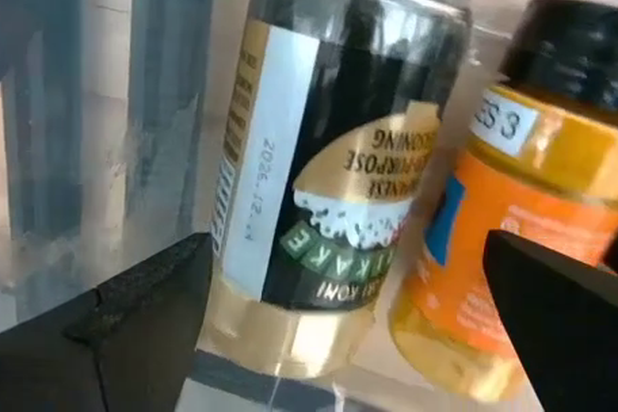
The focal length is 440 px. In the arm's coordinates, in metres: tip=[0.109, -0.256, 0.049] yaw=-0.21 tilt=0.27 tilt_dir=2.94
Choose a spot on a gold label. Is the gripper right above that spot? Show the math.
Gold label: pixel (319, 182)
Where the gripper would land: (353, 239)
Gap right in the picture ≈ -0.009 m
Gap up in the picture ≈ 0.015 m
Picture right, in the arm's axes = (cos(yaw), sin(yaw)) = (cos(-0.21), sin(-0.21)) = (0.978, -0.208)
Picture up, in the arm's axes = (-sin(yaw), cos(yaw)) = (0.208, 0.978)
Move = gap right * picture right + gap up * picture up = -0.009 * (0.978, -0.208) + 0.015 * (0.208, 0.978) = (-0.006, 0.017) m
Goal = tip + move = (0.109, -0.256) + (-0.006, 0.017) = (0.103, -0.239) m
Length of the move = sqrt((-0.006)^2 + 0.017^2) = 0.018 m
Lined up (within 0.02 m)? 0.018 < 0.02, so yes
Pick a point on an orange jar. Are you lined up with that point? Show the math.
Orange jar: pixel (522, 195)
Where the gripper would land: (353, 239)
Gap right in the picture ≈ 0.041 m
Gap up in the picture ≈ 0.011 m
Picture right, in the arm's axes = (cos(yaw), sin(yaw)) = (cos(-0.21), sin(-0.21)) = (0.978, -0.208)
Picture up, in the arm's axes = (-sin(yaw), cos(yaw)) = (0.208, 0.978)
Move = gap right * picture right + gap up * picture up = 0.041 * (0.978, -0.208) + 0.011 * (0.208, 0.978) = (0.042, 0.002) m
Goal = tip + move = (0.109, -0.256) + (0.042, 0.002) = (0.151, -0.254) m
Length of the move = sqrt(0.042^2 + 0.002^2) = 0.042 m
Lined up (within 0.02 m)? 0.042 >= 0.02, so no
